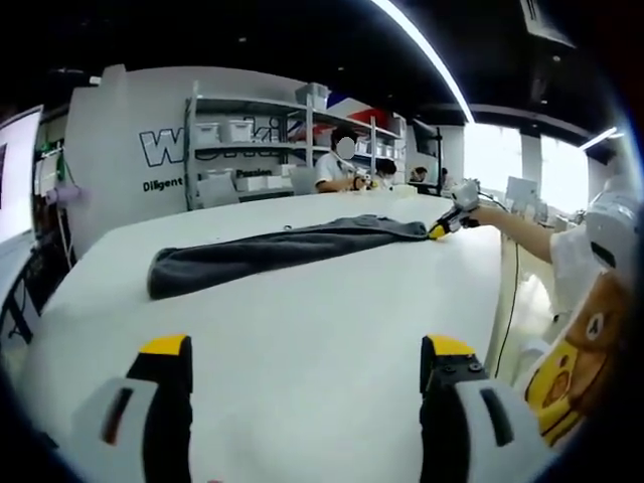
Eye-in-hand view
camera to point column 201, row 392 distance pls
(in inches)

About 5.2 inches.

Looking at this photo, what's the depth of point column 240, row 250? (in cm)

About 35.9 centimeters.

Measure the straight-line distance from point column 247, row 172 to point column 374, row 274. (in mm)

About 2890 millimeters.

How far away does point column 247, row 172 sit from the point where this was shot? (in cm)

About 280.0 centimeters.

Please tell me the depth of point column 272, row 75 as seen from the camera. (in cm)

About 263.8 centimeters.

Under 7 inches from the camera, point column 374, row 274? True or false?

False.

